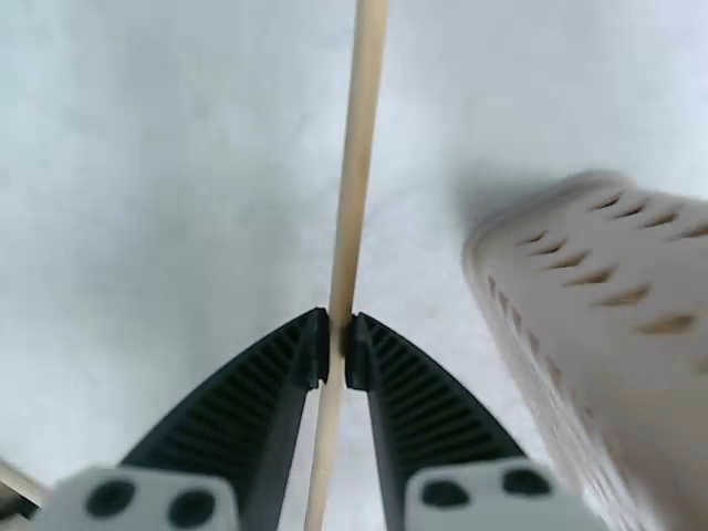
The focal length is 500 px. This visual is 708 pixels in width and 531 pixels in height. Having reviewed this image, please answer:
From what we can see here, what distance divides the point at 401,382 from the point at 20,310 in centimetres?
17.6

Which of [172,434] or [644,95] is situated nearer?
[172,434]

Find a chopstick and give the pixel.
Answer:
[358,167]

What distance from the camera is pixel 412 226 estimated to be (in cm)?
19.2

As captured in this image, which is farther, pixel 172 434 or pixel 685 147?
pixel 685 147

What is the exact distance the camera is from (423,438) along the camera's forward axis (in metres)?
0.092

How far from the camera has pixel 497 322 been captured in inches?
7.47

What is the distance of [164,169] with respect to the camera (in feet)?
0.612

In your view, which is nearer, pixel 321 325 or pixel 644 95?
pixel 321 325

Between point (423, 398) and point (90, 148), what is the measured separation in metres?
0.157

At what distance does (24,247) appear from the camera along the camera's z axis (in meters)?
0.196

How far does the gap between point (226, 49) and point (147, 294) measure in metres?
0.099

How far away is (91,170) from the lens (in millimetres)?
187

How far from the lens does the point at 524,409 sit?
0.215 metres

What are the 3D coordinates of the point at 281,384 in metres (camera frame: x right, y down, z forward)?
(-0.018, 0.025, 0.107)

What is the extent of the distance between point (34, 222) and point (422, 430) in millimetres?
176

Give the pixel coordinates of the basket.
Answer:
(599, 288)

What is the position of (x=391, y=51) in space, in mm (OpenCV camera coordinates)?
(9, -74, 173)

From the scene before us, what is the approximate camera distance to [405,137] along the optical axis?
0.598 ft
